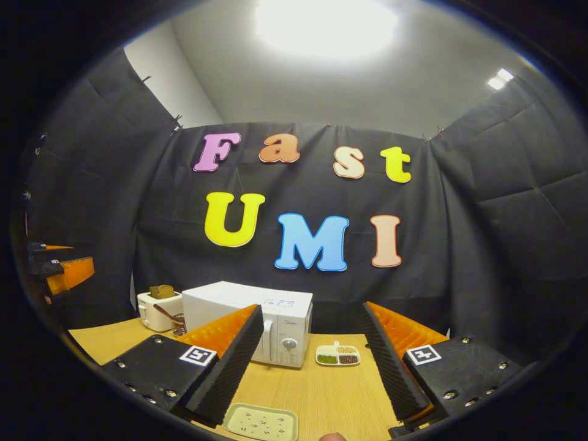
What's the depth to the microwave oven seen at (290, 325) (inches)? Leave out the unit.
18.4
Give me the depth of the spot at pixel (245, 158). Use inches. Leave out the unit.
43.9
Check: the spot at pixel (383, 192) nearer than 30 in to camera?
No
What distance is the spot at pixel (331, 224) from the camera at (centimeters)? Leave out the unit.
96.9
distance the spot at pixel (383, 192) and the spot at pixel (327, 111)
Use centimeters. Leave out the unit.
186.8
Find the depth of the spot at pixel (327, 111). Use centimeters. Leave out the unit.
216.7
